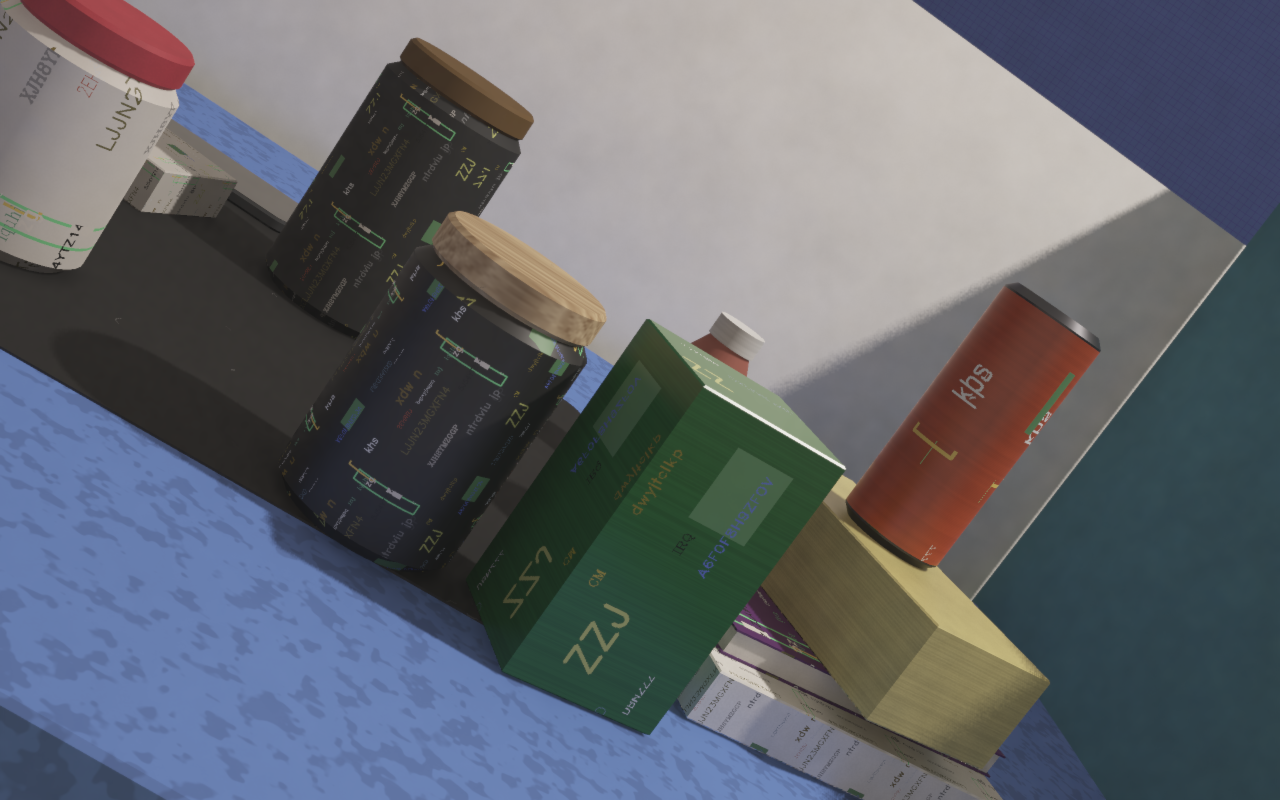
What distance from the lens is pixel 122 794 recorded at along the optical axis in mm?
379

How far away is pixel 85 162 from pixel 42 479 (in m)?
0.175

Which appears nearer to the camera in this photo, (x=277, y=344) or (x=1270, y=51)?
(x=277, y=344)

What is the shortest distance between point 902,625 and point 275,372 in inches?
11.83

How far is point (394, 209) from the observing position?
80.0 cm

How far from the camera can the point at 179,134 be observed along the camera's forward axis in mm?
956

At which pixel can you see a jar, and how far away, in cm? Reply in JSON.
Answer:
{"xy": [440, 396], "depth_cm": 55.7}

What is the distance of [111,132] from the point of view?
0.605 m

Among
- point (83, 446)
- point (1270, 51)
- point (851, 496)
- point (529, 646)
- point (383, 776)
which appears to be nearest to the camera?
point (383, 776)

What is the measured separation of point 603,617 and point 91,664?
206 mm

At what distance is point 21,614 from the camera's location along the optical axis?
0.408m

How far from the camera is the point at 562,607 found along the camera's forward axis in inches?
22.01

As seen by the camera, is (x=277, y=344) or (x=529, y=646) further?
(x=277, y=344)

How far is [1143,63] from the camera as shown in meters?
2.996

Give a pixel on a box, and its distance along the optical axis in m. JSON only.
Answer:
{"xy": [648, 530], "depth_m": 0.557}

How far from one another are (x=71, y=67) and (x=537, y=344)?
210 mm

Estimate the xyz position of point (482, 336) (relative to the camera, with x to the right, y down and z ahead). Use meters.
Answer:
(-0.056, -0.023, 0.552)

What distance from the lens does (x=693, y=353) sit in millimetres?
587

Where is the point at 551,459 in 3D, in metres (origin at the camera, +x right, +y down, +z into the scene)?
(-0.035, 0.023, 0.607)
